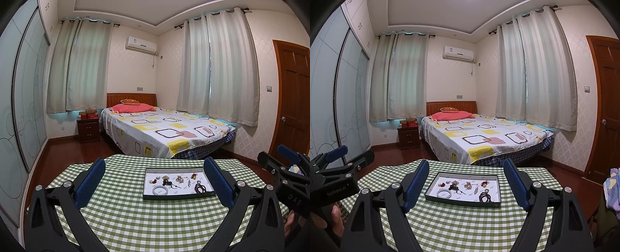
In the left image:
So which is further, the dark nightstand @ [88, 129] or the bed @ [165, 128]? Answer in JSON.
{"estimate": "dark nightstand"}
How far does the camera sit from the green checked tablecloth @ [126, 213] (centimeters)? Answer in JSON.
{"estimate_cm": 34.5}
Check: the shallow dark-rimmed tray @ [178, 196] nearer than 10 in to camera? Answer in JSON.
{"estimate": false}
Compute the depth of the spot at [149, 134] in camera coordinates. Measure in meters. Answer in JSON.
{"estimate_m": 1.038}
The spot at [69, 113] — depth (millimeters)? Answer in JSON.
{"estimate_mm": 2031}
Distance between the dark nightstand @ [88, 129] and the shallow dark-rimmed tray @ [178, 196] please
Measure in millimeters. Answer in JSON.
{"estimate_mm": 2137}
